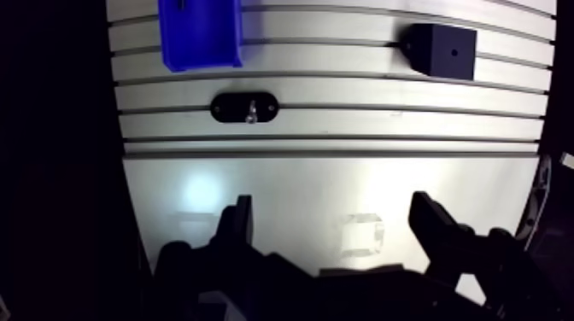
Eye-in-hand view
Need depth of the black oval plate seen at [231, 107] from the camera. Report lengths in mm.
482
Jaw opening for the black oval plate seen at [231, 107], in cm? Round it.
5
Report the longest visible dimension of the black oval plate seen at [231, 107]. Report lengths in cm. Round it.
11
